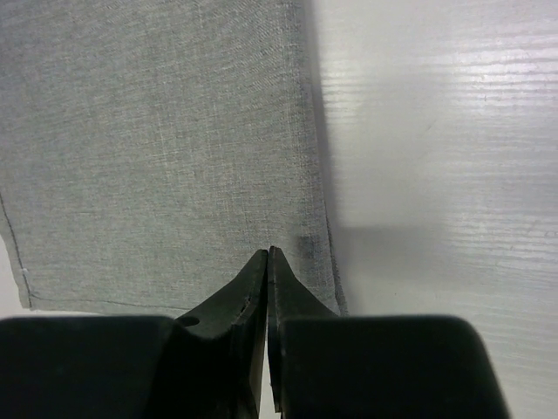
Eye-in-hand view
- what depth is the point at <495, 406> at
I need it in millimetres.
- 29 mm
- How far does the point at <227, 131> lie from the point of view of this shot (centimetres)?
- 17.5 cm
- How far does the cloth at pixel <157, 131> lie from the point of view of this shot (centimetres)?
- 19.0 cm
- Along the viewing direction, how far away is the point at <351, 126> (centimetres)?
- 15.5 cm
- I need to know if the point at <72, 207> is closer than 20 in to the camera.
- Yes
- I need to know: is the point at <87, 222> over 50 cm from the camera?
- No
